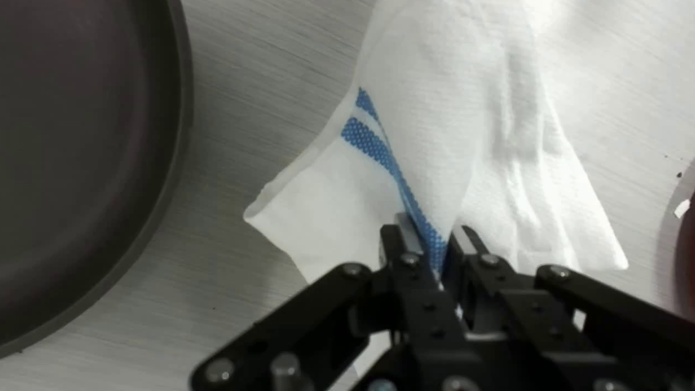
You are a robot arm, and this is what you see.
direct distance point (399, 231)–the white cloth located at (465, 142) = 4.2 centimeters
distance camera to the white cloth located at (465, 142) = 15.4 centimeters
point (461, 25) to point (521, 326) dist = 10.7 centimeters
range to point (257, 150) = 27.8 centimeters
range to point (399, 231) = 15.6 centimeters
